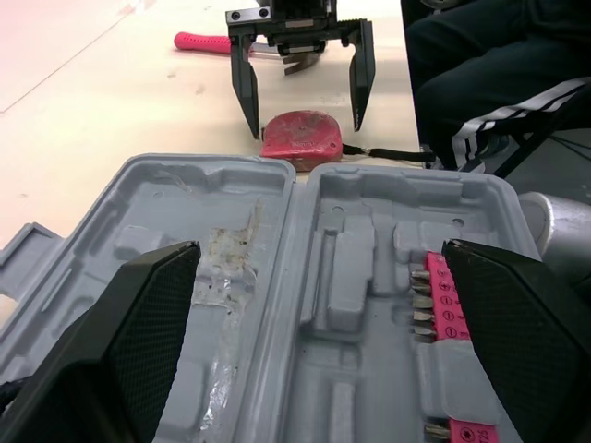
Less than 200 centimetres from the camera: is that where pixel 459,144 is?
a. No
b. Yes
b
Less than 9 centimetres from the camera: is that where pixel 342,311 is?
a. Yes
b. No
b
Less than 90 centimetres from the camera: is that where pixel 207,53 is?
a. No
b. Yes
b
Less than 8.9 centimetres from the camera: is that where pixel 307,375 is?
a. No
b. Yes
a
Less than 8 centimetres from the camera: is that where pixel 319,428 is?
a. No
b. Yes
a
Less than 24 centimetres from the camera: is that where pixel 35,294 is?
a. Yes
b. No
a
